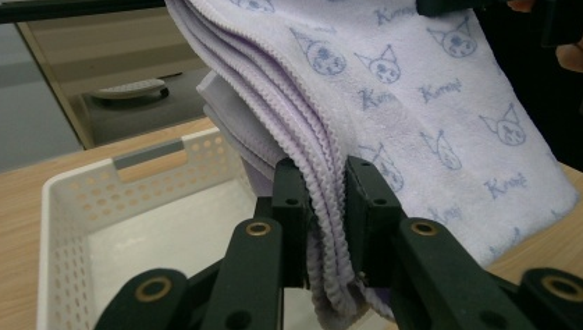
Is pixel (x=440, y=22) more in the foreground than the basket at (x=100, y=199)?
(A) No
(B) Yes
(B)
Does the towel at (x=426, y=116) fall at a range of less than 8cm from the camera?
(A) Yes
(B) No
(B)
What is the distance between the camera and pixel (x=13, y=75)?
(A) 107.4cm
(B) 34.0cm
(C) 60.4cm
(A)
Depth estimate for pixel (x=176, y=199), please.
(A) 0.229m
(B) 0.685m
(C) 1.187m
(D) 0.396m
(D)
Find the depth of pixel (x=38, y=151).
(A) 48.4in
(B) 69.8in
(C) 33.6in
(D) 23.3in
(A)
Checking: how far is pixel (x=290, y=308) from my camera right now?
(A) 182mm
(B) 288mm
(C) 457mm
(B)
